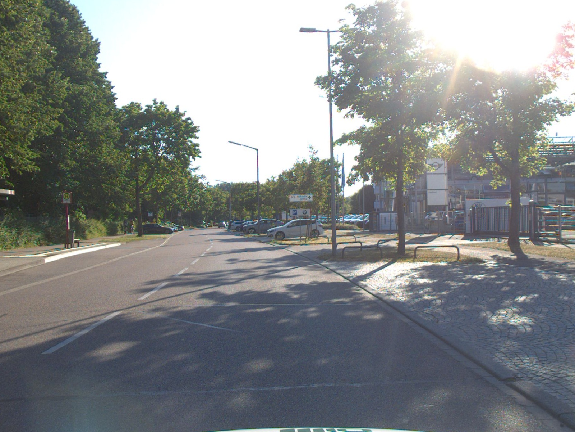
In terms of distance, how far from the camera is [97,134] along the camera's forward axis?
38.9 meters

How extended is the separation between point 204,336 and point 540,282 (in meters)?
7.71

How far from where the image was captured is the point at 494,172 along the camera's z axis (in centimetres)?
2476

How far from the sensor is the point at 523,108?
2190 centimetres

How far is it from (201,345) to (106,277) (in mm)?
10660

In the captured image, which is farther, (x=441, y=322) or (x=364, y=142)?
(x=364, y=142)

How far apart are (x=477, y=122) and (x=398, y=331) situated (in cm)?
1632

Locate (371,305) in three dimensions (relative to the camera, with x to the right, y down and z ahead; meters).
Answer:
(1.49, 1.52, 10.34)

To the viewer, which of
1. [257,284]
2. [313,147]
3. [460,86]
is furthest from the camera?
[313,147]

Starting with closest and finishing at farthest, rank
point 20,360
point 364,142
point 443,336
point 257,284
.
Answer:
point 20,360
point 443,336
point 257,284
point 364,142

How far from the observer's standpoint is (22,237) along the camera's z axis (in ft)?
110

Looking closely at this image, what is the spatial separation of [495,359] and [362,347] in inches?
59.7

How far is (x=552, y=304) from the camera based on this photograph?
9347 mm

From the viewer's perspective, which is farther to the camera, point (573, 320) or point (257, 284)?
point (257, 284)

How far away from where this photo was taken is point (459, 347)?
6.96 meters

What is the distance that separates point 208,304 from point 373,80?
1156 cm

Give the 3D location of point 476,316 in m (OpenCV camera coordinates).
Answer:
(2.83, 1.43, 8.64)

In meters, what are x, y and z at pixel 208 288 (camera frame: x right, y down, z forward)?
(-1.76, 1.54, 12.92)

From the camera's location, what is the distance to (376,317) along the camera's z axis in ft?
29.6

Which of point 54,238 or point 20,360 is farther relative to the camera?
point 54,238

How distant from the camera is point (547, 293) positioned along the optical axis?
34.9ft

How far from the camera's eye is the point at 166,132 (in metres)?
62.7

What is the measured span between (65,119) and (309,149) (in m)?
15.9
